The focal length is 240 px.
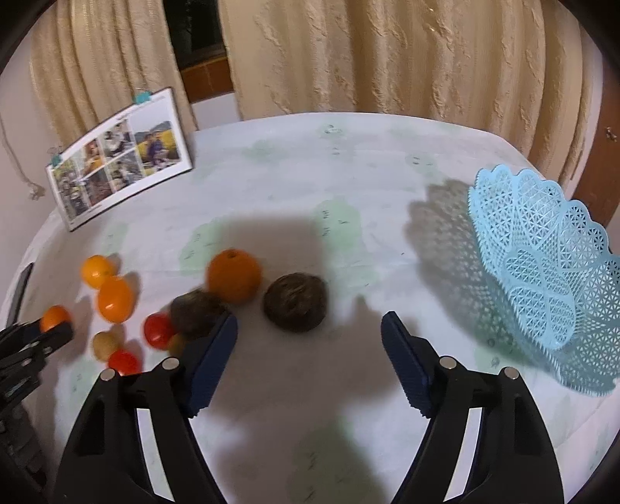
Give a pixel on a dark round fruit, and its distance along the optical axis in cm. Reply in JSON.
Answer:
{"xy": [295, 301], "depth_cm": 13.6}

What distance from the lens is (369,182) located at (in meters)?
0.241

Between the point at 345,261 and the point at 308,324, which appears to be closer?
the point at 308,324

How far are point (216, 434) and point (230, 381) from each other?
37 millimetres

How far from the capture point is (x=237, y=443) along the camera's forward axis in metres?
0.098

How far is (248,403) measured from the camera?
115mm

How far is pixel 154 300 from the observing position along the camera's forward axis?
16.9cm

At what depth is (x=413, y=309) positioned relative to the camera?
144 millimetres

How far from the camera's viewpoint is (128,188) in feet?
0.960

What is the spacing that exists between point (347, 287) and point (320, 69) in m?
0.483

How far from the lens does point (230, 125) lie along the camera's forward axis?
355 millimetres

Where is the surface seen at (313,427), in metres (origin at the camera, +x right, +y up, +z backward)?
(0.002, -0.095, -0.104)

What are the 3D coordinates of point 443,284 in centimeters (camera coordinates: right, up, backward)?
(9.7, -2.4, -15.3)

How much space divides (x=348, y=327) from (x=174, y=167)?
333 millimetres

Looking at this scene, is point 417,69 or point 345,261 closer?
point 345,261

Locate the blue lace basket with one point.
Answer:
(542,271)

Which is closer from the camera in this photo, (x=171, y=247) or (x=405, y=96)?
(x=171, y=247)

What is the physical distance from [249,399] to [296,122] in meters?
0.376

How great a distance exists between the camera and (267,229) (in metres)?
0.208

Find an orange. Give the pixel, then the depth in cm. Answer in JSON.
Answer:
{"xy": [233, 276], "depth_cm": 14.3}
